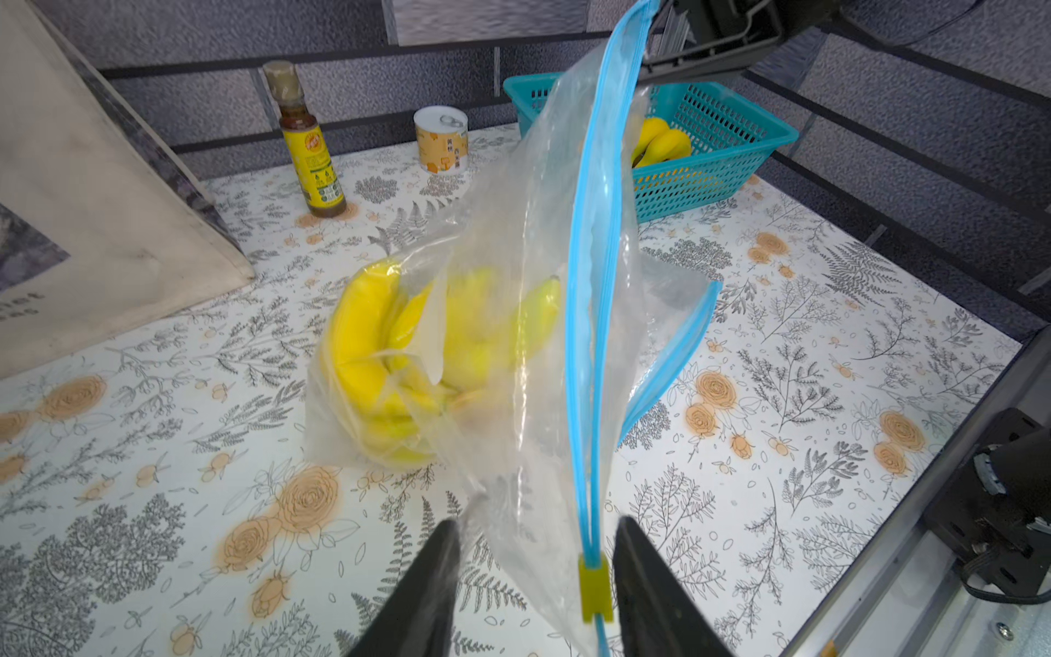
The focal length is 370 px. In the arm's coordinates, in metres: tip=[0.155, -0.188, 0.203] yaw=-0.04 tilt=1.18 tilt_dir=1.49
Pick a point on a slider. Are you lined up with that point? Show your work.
Slider: at (596, 588)
Spot straight below the gripper: (502, 611)
Offset right in the image ≈ 0.014 m
Offset up in the image ≈ -0.012 m, ignoring height (the point only appears above the landing spot because of the viewpoint)
Image right, in the arm's axes = (cos(yaw), sin(yaw)) = (cos(-0.04), sin(-0.04)) = (0.999, -0.040)
Image up, in the arm's axes = (-sin(yaw), cos(yaw)) = (0.040, 0.999)
Move = offset right × image right + offset up × image up = 0.014 × (0.999, -0.040) + (-0.012) × (0.040, 0.999) = (0.014, -0.013) m
New position = tip + move = (0.155, -0.188) + (0.014, -0.013) = (0.169, -0.201) m
Length of the move = √(0.014² + (-0.013)²) = 0.019 m
Lined up (within 0.02 m)? 0.019 < 0.02, so yes
